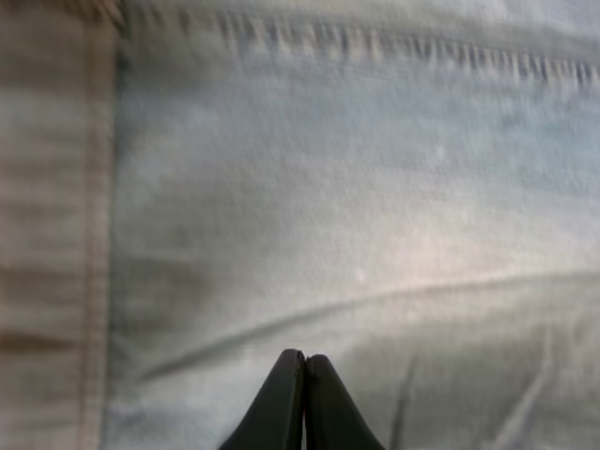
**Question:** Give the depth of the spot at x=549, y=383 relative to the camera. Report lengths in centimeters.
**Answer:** It's roughly 23.8 centimeters from the lens.

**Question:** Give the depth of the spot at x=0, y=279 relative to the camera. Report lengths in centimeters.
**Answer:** It's roughly 15.3 centimeters from the lens.

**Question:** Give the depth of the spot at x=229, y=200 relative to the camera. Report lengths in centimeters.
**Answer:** It's roughly 16.2 centimeters from the lens.

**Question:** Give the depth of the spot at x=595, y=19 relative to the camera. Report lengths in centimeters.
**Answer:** It's roughly 16.9 centimeters from the lens.

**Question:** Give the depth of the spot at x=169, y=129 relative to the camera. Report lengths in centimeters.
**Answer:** It's roughly 14.6 centimeters from the lens.

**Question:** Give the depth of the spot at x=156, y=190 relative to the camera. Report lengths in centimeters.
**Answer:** It's roughly 15.4 centimeters from the lens.

